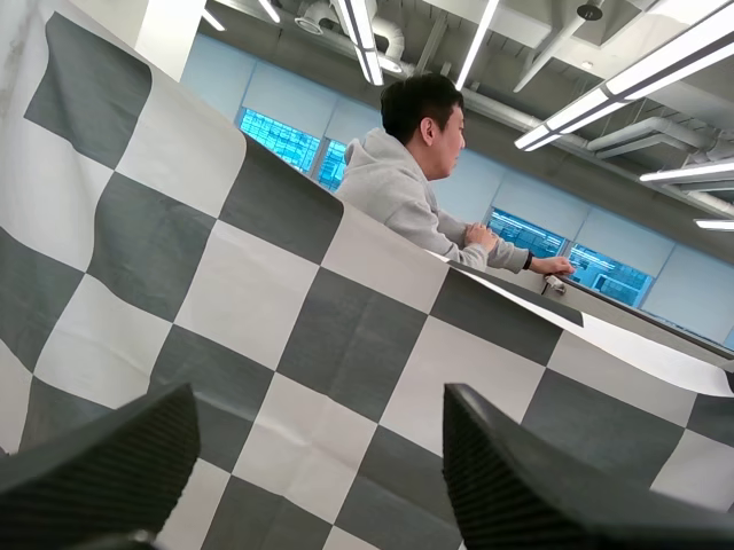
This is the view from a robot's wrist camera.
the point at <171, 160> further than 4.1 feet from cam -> No.
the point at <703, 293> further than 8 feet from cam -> Yes.
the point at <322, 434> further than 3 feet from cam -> No.
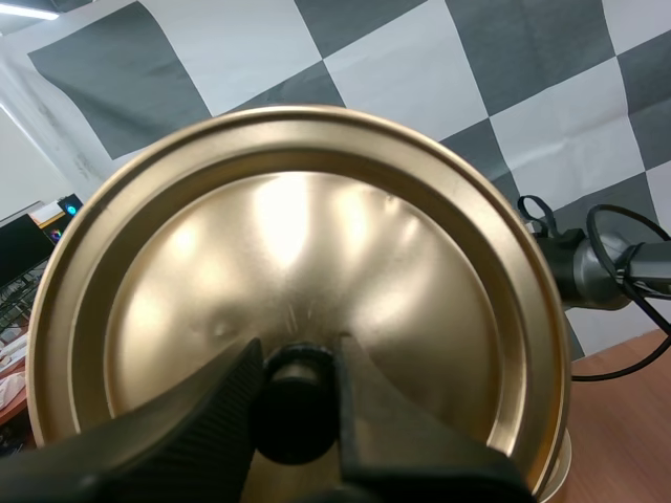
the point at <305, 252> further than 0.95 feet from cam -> No.
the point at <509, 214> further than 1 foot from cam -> No.
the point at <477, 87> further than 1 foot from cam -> Yes.
